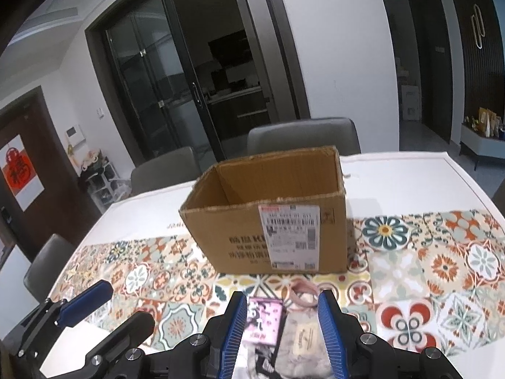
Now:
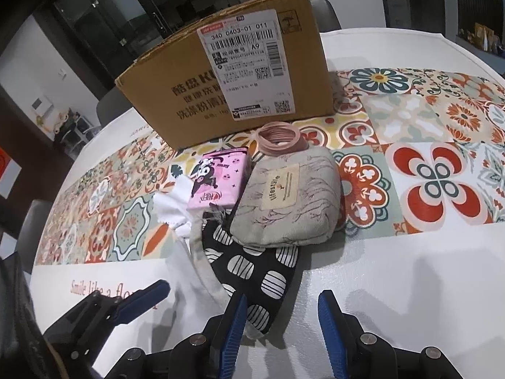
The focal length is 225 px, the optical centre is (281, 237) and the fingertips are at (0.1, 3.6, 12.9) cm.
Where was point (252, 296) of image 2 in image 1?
out of view
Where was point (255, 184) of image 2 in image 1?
[288, 332]
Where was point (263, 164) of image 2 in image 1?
[293, 315]
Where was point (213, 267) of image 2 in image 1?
out of view
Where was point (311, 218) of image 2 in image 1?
[324, 367]
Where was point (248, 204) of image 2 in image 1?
[285, 349]
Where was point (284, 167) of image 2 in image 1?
[308, 323]
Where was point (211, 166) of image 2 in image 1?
[257, 311]
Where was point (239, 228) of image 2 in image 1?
[280, 365]
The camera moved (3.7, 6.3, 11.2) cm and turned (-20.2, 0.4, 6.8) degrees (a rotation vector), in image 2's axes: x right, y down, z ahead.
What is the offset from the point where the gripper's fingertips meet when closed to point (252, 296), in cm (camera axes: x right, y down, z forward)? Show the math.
Match in image 1: out of view, so can't triangulate
Depth by eye: about 12.7 cm
Right of the camera = (x - centre x) * depth / focal length = (252 - 281) * 12.7 / 225 = -1.6 cm
Down from the camera = (y - centre y) * depth / focal length = (296 - 237) * 12.7 / 225 = 3.3 cm
From the fingertips = (right, down, depth) - fingertips = (-1.6, 3.3, 12.7) - (0.1, 3.6, 12.9) = (-1.7, -0.3, -0.2) cm
Between the fingers? yes
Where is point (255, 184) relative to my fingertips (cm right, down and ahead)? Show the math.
Match in image 1: (288, 332)
Lens distortion: too large to triangulate
Depth by eye: about 17.9 cm
Right of the camera: about -2.2 cm
Down from the camera: about -4.4 cm
From the fingertips = (right, down, depth) - fingertips = (-2.2, -4.4, 17.9) - (0.1, 3.6, 12.9) = (-2.3, -8.0, 5.0) cm
Between the fingers? no
